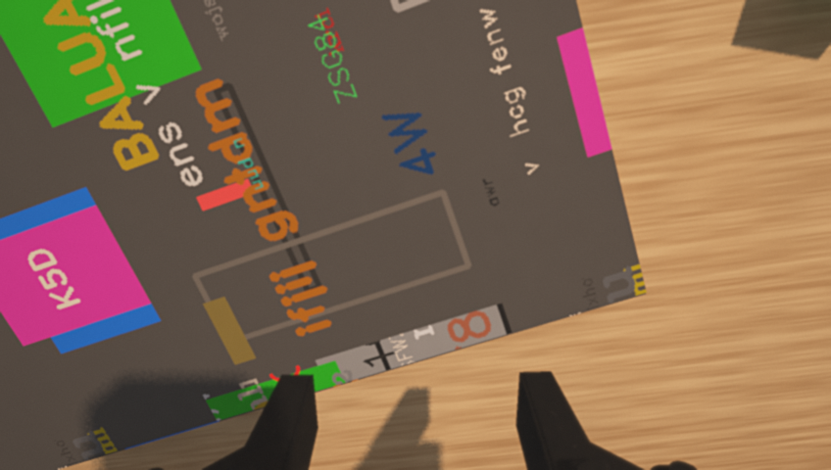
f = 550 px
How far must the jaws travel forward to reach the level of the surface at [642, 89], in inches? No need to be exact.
2 inches
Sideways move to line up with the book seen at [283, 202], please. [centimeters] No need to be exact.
4 centimeters left
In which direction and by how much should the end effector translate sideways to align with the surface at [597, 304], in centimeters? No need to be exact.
5 centimeters right
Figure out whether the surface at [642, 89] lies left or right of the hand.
right
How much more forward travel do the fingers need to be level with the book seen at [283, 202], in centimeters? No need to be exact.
4 centimeters
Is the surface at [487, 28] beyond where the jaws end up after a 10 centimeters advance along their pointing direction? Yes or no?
no
